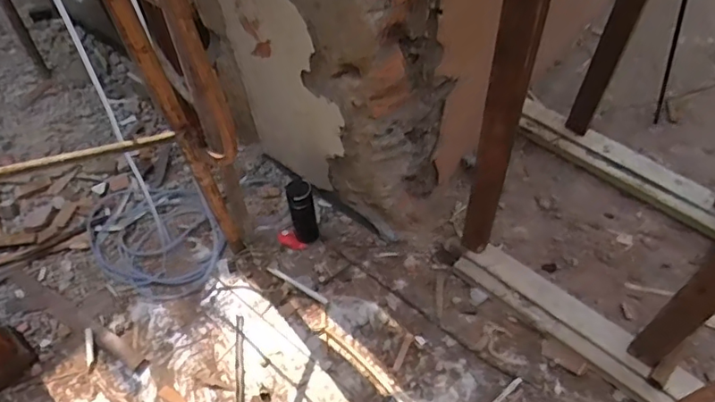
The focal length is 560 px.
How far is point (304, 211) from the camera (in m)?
1.527
